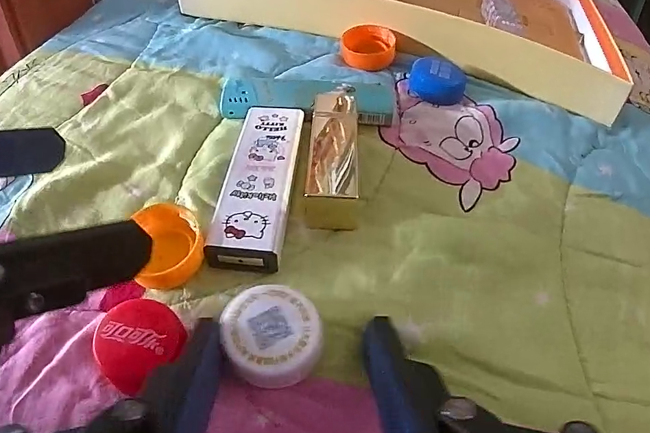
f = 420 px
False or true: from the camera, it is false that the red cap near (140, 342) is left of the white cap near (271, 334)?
False

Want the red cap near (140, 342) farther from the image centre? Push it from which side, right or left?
Right

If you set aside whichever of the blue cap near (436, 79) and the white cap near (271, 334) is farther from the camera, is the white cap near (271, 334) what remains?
Yes

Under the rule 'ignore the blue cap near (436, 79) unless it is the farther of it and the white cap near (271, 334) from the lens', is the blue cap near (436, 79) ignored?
No

